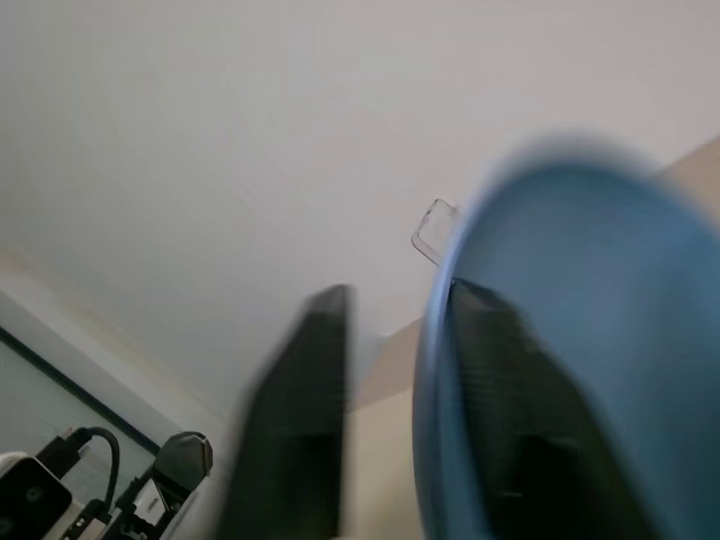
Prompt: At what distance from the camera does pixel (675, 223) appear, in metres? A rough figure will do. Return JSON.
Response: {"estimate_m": 0.16}

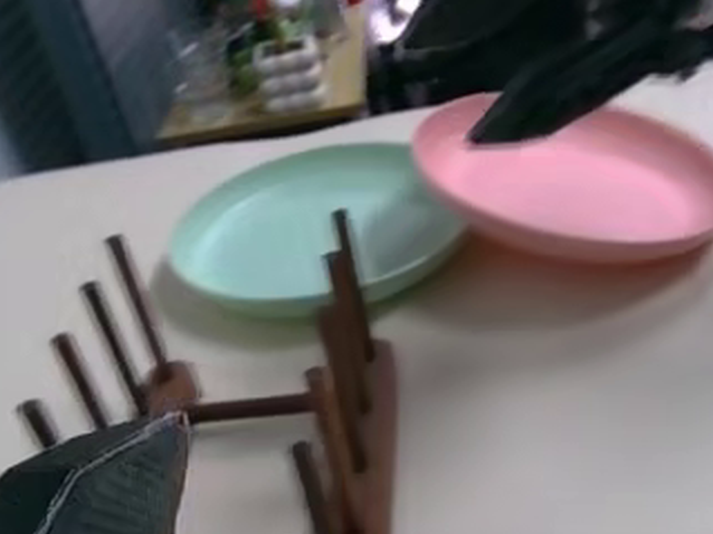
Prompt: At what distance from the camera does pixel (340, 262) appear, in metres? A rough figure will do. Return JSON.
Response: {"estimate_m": 0.35}

